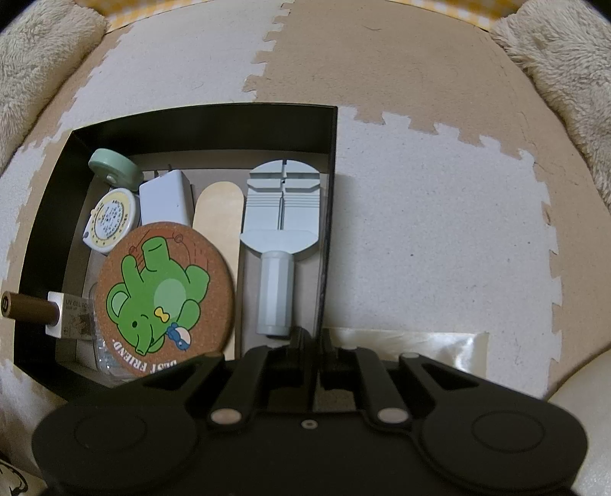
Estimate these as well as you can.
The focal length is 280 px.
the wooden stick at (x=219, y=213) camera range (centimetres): 17.2
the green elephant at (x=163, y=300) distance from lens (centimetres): 14.6
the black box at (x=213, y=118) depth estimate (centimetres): 14.5
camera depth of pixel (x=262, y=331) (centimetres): 14.6
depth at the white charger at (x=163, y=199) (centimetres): 16.6
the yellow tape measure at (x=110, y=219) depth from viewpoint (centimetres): 16.9
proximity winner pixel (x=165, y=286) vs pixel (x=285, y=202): pixel (x=165, y=286)
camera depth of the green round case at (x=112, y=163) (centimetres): 15.0
